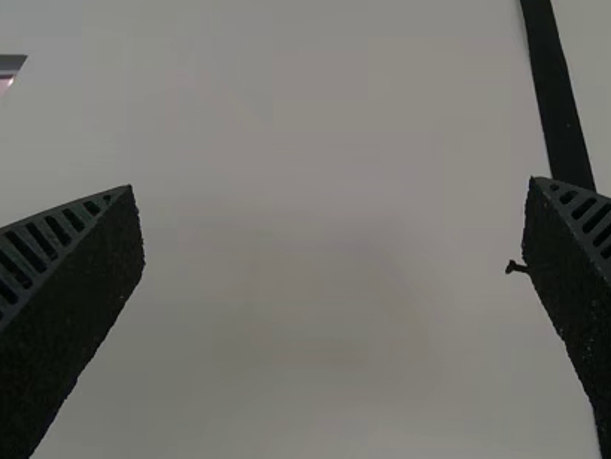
Q: Depth of the black strip near (549, 57) from the viewer, in centimetres? Format: JSON
A: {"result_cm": 38.9}
Q: How far is point (404, 295) from me, looking through this camera, in centimetres? Format: JSON
A: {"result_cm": 29.8}
Q: Looking at this photo, what's the depth of point (483, 6), in centimetres? Format: JSON
A: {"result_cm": 42.9}
Q: Give me the depth of point (255, 112). Use centimetres. Format: JSON
A: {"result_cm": 38.4}
Q: I need to know which of point (20, 449) and point (404, 23) is farther from the camera. Format: JSON
A: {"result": "point (404, 23)"}
Q: Depth of point (309, 166) from the viewer, in centimetres? Format: JSON
A: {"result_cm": 35.3}
